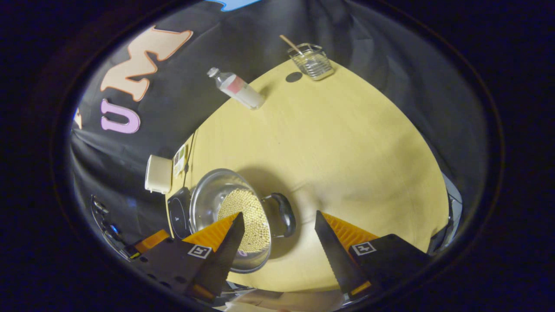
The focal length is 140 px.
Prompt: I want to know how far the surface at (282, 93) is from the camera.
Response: ~36.7 centimeters

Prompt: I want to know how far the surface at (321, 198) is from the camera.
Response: ~22.5 centimeters

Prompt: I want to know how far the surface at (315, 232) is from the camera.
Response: ~20.8 centimeters

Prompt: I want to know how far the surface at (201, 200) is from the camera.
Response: ~31.5 centimeters

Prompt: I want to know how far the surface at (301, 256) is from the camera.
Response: ~20.3 centimeters

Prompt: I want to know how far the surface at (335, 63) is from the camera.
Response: ~29.5 centimeters

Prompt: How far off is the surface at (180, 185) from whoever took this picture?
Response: ~57.6 centimeters

